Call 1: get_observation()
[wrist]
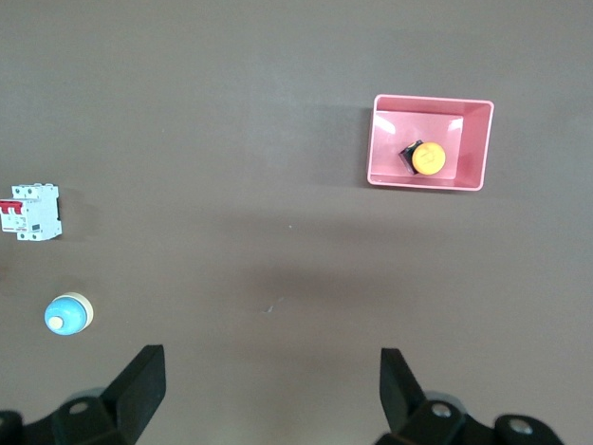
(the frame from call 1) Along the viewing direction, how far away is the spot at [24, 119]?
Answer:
21.0 inches
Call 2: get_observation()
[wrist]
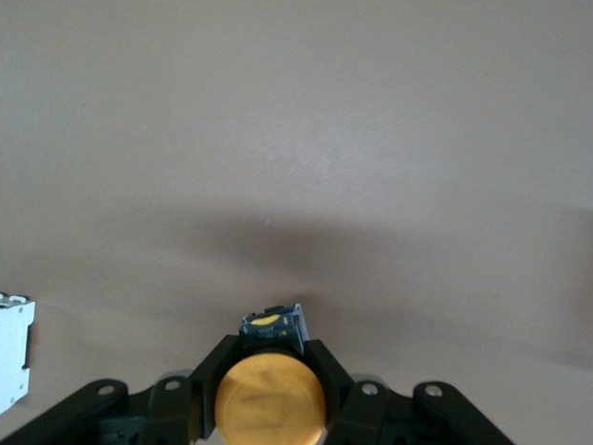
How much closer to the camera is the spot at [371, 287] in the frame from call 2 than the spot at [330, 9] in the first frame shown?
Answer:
9.2 inches
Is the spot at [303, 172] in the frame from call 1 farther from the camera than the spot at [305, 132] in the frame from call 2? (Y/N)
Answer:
Y
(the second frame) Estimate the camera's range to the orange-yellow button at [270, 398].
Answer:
4.9 inches
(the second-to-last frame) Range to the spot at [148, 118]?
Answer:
20.7 inches
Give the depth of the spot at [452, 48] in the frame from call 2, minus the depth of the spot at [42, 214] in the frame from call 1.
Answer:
-10.8 inches
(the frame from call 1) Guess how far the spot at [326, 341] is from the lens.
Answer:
22.5 inches
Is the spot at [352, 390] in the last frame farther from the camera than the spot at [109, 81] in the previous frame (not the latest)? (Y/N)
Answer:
N
